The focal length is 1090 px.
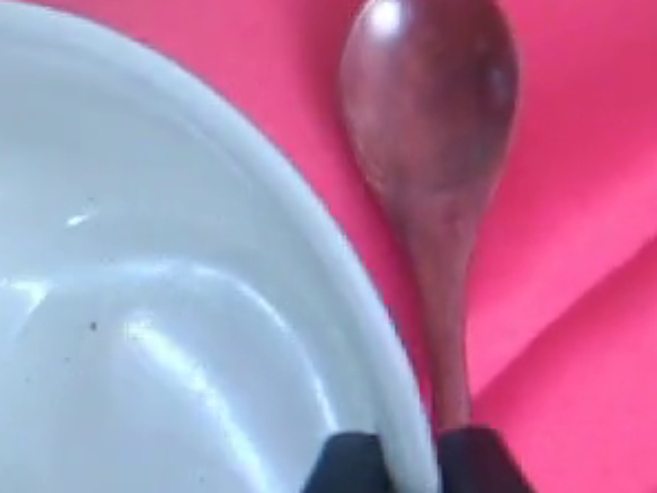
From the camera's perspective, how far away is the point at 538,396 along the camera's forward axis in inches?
9.66

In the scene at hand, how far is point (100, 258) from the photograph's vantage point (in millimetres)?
169

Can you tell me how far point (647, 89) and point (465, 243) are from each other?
0.184ft

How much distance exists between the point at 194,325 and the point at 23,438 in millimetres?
31

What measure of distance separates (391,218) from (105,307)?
94 millimetres

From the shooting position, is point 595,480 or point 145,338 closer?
point 145,338

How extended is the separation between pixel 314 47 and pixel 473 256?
63 millimetres

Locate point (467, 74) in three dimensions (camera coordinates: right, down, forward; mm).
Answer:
(32, -40, 249)

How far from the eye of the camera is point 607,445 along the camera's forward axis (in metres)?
0.242

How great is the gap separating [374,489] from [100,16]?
0.194 meters

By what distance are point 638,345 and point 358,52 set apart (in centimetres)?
9.2

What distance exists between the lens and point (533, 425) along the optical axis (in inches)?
9.64

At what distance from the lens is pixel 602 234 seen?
0.247 meters

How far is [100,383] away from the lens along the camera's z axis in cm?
16.9

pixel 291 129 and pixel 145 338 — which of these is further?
pixel 291 129

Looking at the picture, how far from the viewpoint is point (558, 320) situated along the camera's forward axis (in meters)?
0.247

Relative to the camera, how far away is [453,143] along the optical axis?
0.248m

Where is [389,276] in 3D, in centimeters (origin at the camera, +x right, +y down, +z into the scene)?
(1.4, 0.7, 25.0)

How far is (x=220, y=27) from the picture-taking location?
0.867 ft

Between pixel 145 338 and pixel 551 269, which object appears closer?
pixel 145 338

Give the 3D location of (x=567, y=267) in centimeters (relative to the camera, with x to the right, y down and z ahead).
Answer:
(5.5, 0.5, 24.7)
